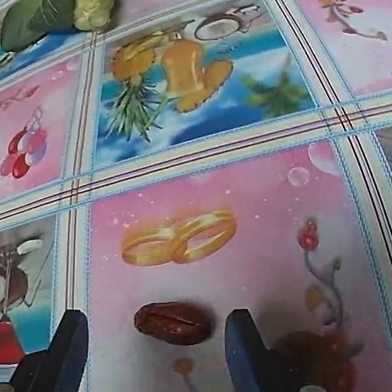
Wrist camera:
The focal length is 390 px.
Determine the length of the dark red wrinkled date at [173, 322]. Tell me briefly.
Around 32 mm long.
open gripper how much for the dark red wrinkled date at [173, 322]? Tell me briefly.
17 mm
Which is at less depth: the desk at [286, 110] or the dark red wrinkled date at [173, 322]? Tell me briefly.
The dark red wrinkled date is closer to the camera.
